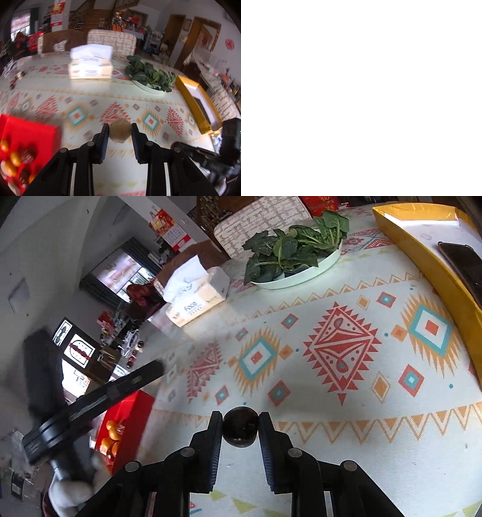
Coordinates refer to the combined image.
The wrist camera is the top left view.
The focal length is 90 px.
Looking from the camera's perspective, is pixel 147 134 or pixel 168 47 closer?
pixel 147 134

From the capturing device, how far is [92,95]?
0.249 meters

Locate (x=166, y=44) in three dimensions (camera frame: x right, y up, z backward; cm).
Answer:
(183.7, 227.4, -281.7)

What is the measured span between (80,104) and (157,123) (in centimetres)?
20.9

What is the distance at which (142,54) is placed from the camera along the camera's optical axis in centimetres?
288.7

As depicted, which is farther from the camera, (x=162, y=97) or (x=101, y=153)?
(x=162, y=97)

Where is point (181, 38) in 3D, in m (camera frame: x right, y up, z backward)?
(1.848, 1.912, -1.843)

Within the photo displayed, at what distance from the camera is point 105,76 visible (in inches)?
11.71

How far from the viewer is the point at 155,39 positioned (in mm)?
2885

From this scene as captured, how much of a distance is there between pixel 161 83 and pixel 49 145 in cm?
35.0

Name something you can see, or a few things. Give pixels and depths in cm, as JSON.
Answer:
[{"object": "patterned tabletop", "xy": [93, 89], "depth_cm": 26.6}, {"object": "round tan fruit", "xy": [120, 130], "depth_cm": 10.9}]

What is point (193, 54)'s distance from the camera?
1.114 m

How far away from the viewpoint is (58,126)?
16.8 centimetres

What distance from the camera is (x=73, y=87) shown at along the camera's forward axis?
25.5 cm

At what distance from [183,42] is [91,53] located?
285.5 centimetres

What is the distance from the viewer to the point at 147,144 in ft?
0.244

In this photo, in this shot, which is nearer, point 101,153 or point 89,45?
point 101,153

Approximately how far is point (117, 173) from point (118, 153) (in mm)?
42
